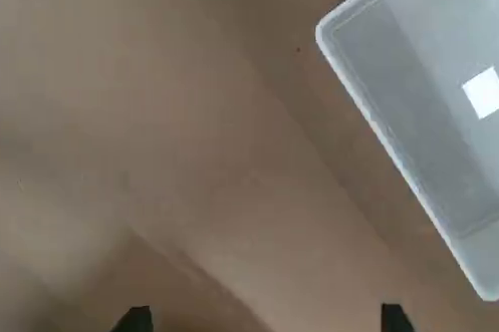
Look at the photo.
What distance is the small white label from the robot's fingertips in inches? No need to be exact.
Roughly 14 in.
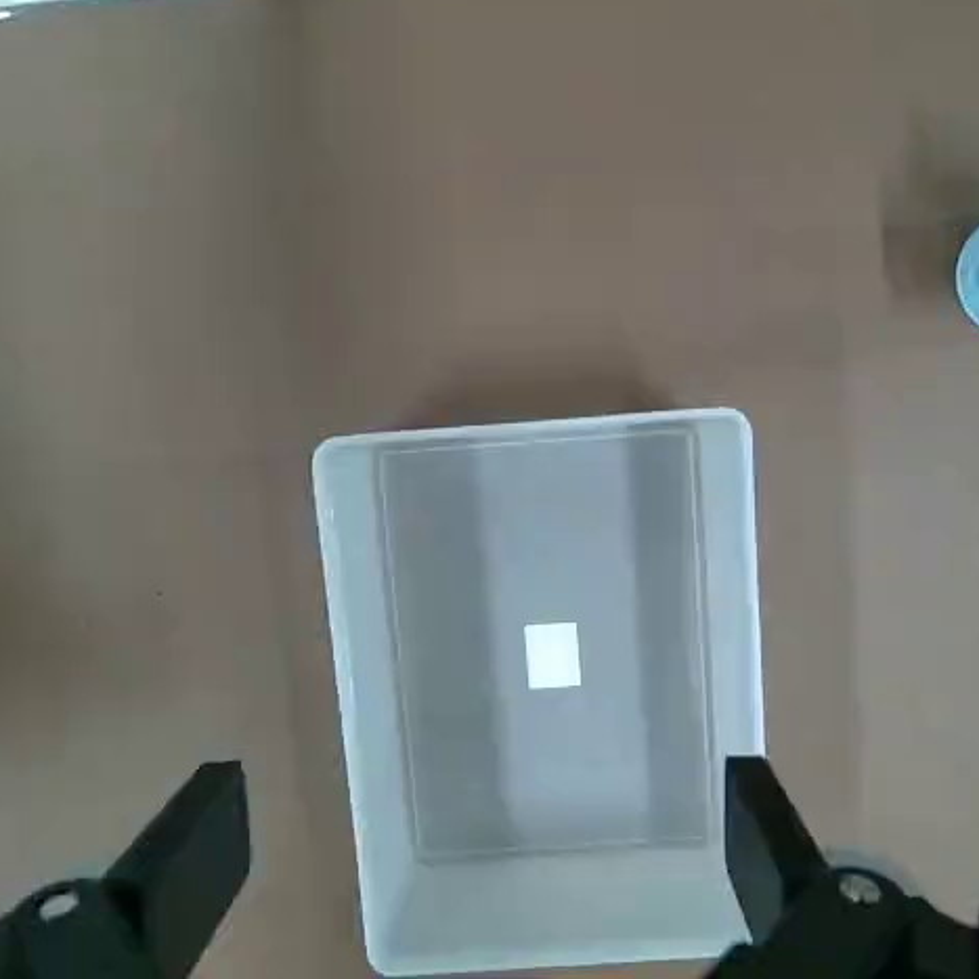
What distance is the small white label from the robot's fingertips in inches? No need to be exact.
Roughly 16 in.
